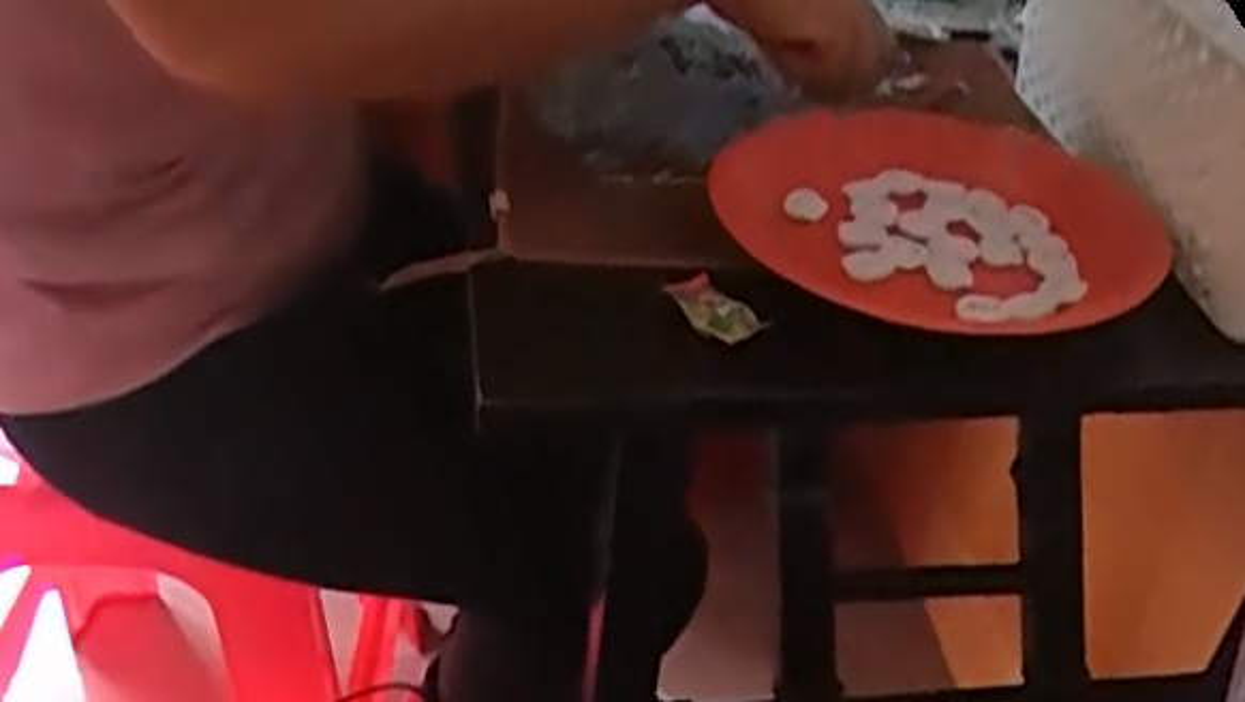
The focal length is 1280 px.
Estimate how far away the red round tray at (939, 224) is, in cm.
59.4
